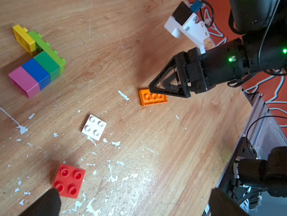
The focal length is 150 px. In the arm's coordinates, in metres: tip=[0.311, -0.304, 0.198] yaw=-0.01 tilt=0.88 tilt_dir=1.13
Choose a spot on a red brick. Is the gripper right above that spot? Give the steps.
Red brick: pixel (69, 181)
Going straight down, the gripper lands at: (84, 174)
Offset right in the picture ~ -0.027 m
Offset up in the picture ~ -0.002 m
Picture right, in the arm's axes = (cos(yaw), sin(yaw)) = (cos(-0.01), sin(-0.01)) = (1.000, -0.010)
Picture up, in the arm's axes = (-sin(yaw), cos(yaw)) = (0.010, 1.000)
Move = offset right * picture right + offset up * picture up = -0.027 * (1.000, -0.010) + (-0.002) * (0.010, 1.000) = (-0.027, -0.002) m
New position = tip + move = (0.311, -0.304) + (-0.027, -0.002) = (0.284, -0.306) m
Distance to move = sqrt((-0.027)**2 + (-0.002)**2) = 0.027 m
Lined up (within 0.02 m)? 0.027 >= 0.02, so no
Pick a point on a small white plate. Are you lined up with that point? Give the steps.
Small white plate: pixel (93, 127)
Going straight down, the gripper lands at: (84, 174)
Offset right in the picture ~ 0.007 m
Offset up in the picture ~ 0.068 m
Picture right, in the arm's axes = (cos(yaw), sin(yaw)) = (cos(-0.01), sin(-0.01)) = (1.000, -0.010)
Picture up, in the arm's axes = (-sin(yaw), cos(yaw)) = (0.010, 1.000)
Move = offset right * picture right + offset up * picture up = 0.007 * (1.000, -0.010) + 0.068 * (0.010, 1.000) = (0.008, 0.068) m
New position = tip + move = (0.311, -0.304) + (0.008, 0.068) = (0.319, -0.236) m
Distance to move = sqrt(0.008**2 + 0.068**2) = 0.068 m
Lined up (within 0.02 m)? 0.068 >= 0.02, so no
